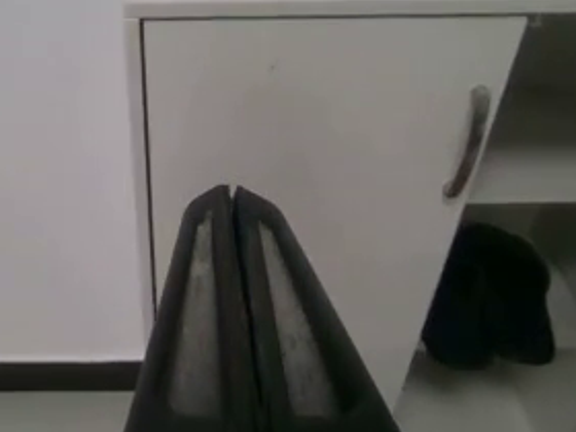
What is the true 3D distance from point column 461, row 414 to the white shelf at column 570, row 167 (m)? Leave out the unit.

0.377

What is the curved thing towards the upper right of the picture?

A door handle

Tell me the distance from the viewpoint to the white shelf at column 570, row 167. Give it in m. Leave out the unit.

0.599

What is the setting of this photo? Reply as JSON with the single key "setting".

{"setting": "indoors, in front of a white cabinet"}

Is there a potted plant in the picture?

No, there is no potted plant in the picture.

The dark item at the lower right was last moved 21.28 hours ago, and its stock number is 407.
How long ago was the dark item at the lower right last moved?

It was last moved 21.28 hours ago.

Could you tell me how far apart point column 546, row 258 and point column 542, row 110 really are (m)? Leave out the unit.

0.200

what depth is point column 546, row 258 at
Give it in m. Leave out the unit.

0.810

